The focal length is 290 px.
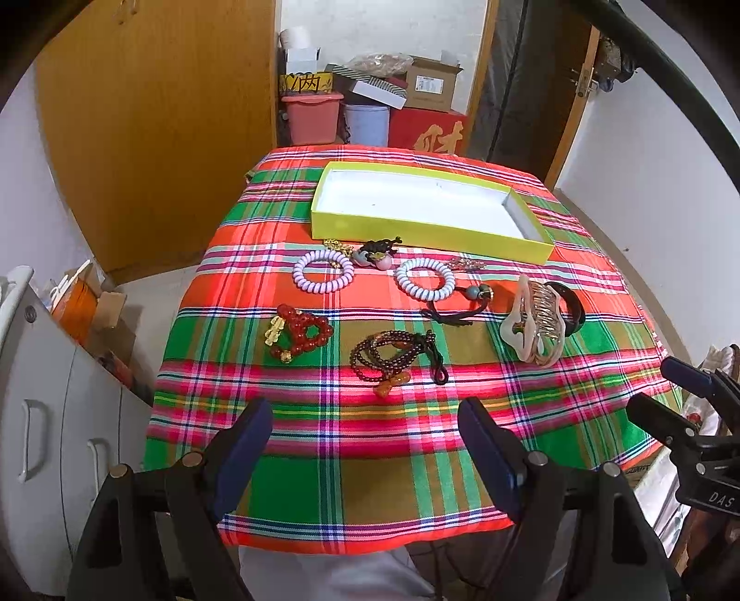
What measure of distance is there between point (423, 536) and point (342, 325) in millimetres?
164

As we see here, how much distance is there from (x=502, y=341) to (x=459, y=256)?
11.0cm

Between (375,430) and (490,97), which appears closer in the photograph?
(375,430)

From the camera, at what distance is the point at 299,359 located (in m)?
0.202

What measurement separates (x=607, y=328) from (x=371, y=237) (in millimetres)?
297

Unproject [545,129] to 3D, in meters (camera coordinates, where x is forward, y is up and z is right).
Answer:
(1.387, 1.397, 1.281)

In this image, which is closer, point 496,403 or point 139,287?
point 496,403

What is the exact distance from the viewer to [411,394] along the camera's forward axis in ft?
0.631

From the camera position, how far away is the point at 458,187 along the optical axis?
14.62 inches

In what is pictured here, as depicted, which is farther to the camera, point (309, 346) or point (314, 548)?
point (309, 346)

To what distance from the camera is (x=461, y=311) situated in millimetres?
241

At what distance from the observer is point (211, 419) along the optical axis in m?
0.165

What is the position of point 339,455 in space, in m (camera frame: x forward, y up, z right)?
(0.162, -0.081, -0.017)

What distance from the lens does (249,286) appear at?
240 millimetres

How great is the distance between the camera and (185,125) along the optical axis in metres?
0.523

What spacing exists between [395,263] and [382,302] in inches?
2.13

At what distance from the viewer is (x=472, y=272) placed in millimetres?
275

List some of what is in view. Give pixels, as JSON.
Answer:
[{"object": "wooden wardrobe", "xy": [157, 116]}, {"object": "black cord tie", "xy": [456, 319]}, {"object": "dark brown bead string", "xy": [370, 358]}, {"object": "red bead bracelet", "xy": [319, 335]}, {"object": "yellow-green tray", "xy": [430, 222]}, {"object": "grey cabinet", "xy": [42, 402]}]
